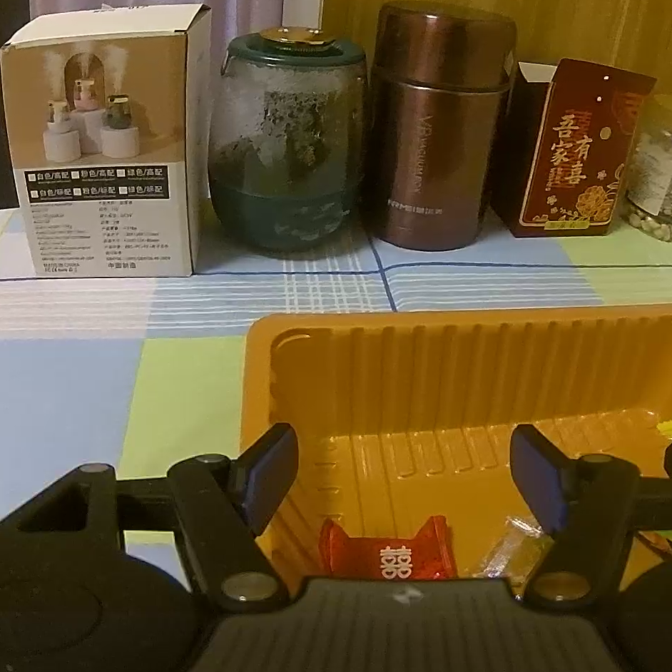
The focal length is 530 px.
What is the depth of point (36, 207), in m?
0.308
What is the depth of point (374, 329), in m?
0.261
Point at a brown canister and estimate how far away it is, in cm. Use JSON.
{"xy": [441, 60], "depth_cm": 36.2}
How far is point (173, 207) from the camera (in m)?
0.337
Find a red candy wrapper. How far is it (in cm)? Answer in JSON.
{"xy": [421, 556], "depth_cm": 20.1}
